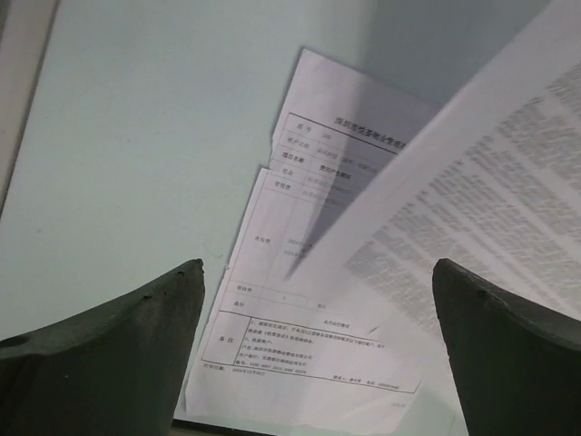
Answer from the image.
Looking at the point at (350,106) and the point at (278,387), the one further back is the point at (278,387).
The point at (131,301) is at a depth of 10.4 cm.
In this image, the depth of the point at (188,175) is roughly 25.7 cm.
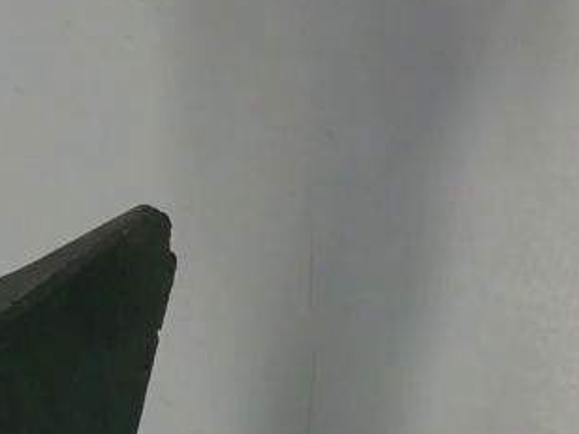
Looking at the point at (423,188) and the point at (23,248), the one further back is the point at (23,248).
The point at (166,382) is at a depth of 37.8 cm.
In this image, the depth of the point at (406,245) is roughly 33.5 cm.
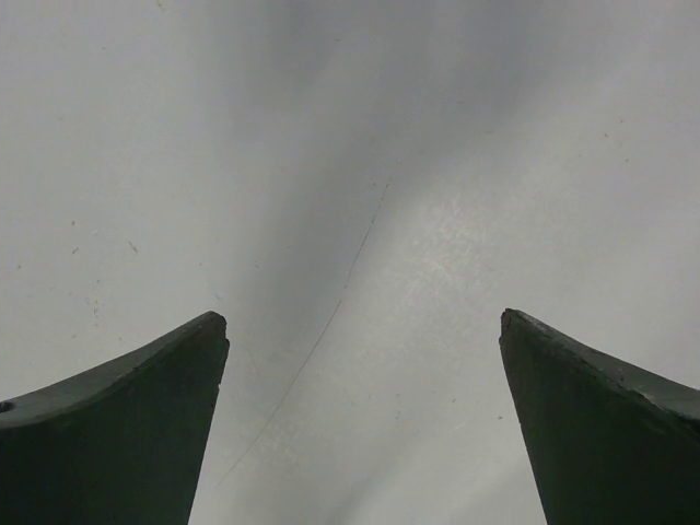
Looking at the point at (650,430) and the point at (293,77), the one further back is the point at (293,77).
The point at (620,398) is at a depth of 7.8 cm.
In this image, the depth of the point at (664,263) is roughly 23.2 cm.
